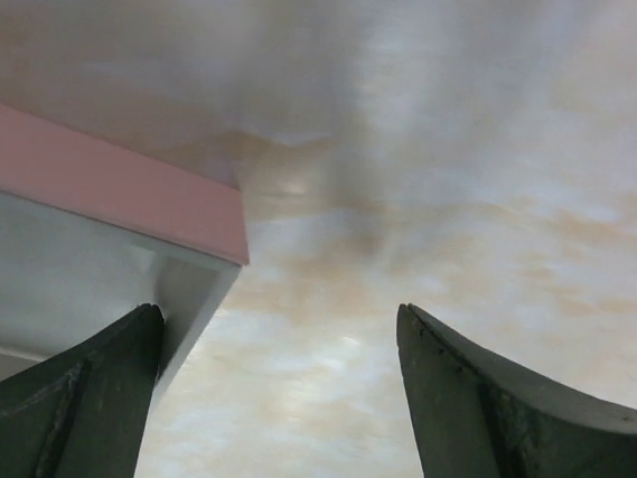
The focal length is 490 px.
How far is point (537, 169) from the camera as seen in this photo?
0.152 meters

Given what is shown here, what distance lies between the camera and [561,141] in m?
0.147

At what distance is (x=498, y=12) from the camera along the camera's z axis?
0.389 feet

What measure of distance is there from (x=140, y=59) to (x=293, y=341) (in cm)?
11.3

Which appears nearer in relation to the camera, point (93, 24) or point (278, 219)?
point (93, 24)

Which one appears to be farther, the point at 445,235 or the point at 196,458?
the point at 196,458

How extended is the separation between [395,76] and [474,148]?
3.5 centimetres

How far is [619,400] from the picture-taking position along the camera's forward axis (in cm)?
26.0

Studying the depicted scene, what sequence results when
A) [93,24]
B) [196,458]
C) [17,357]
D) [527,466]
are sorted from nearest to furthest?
1. [527,466]
2. [93,24]
3. [17,357]
4. [196,458]

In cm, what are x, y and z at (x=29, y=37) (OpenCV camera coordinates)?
(-6.4, -4.5, 10.1)

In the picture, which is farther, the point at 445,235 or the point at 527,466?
the point at 445,235

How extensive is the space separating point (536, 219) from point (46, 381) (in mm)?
150

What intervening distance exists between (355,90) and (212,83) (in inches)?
1.41

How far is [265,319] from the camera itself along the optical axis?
17.1cm

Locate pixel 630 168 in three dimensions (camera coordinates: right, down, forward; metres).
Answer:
(0.097, -0.022, 0.158)

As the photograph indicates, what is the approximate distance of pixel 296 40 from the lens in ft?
0.371

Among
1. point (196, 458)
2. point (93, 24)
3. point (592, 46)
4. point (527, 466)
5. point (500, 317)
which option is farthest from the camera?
point (196, 458)

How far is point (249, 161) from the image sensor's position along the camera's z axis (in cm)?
13.0

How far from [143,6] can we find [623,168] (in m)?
0.146

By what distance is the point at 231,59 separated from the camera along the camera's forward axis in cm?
11.3

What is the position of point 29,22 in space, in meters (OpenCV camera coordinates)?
(-0.063, -0.047, 0.099)

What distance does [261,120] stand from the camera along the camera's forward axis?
0.405 feet

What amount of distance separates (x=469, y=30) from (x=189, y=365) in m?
0.144
